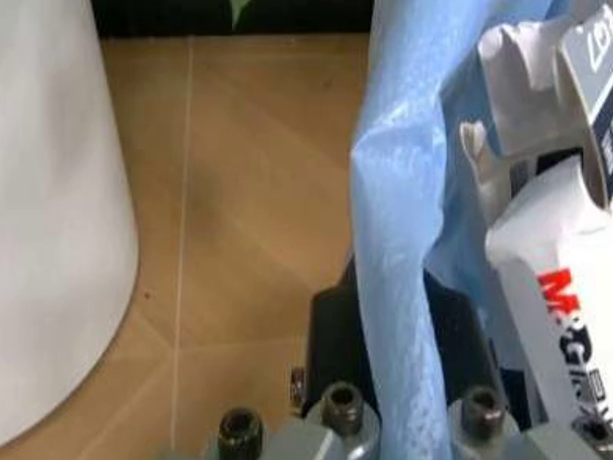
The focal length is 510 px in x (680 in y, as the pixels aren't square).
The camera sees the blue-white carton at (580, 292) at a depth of 93 millimeters.
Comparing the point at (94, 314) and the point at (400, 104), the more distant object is the point at (94, 314).
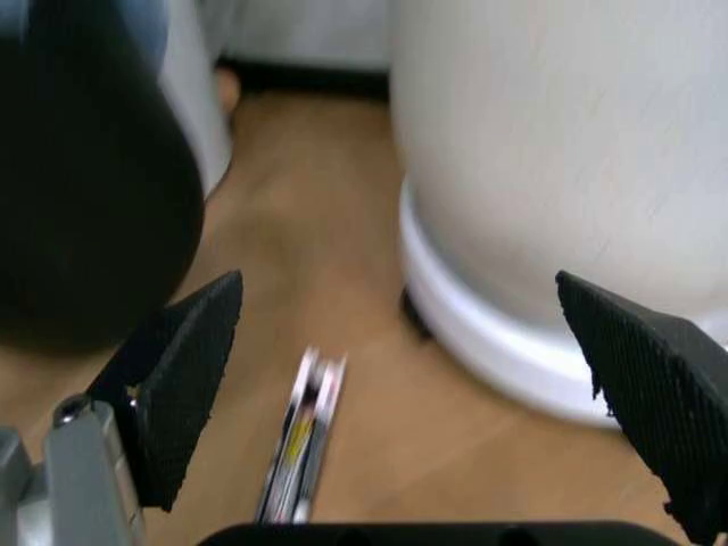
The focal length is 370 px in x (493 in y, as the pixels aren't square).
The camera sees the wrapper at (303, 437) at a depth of 398 millimeters.
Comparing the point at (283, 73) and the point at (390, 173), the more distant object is the point at (283, 73).
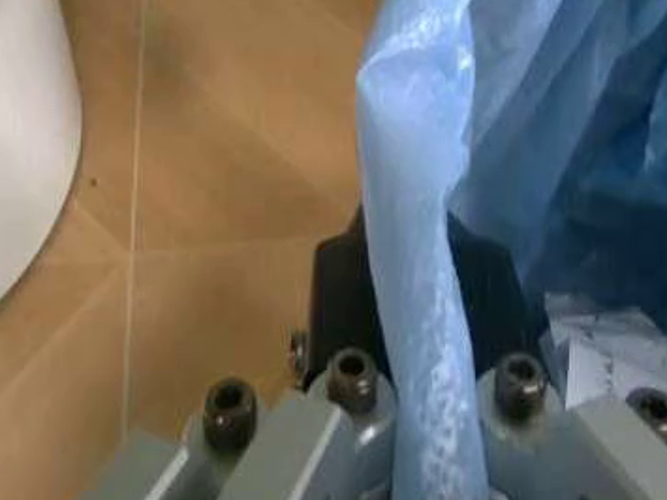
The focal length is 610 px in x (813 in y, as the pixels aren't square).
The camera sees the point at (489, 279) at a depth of 116 millimeters.
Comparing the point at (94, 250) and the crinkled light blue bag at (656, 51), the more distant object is the point at (94, 250).
